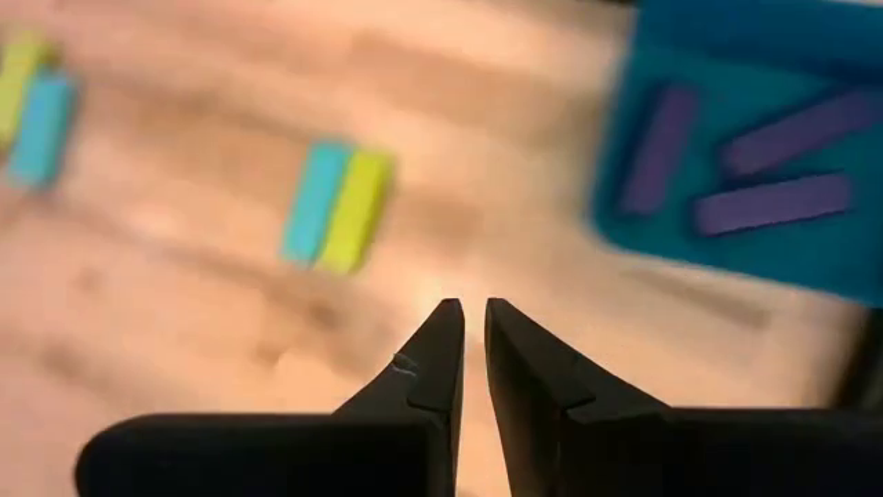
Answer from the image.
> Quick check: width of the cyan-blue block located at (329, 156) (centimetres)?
2.5 cm
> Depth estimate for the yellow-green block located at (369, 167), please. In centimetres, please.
It's 27.4 cm away.
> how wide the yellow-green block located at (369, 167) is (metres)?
Just about 0.026 m.
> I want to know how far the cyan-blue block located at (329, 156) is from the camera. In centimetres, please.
Close to 27.7 cm.
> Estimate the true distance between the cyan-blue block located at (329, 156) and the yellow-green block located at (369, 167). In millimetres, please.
Somewhere around 26 mm.
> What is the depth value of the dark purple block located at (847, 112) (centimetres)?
Roughly 23.6 cm.
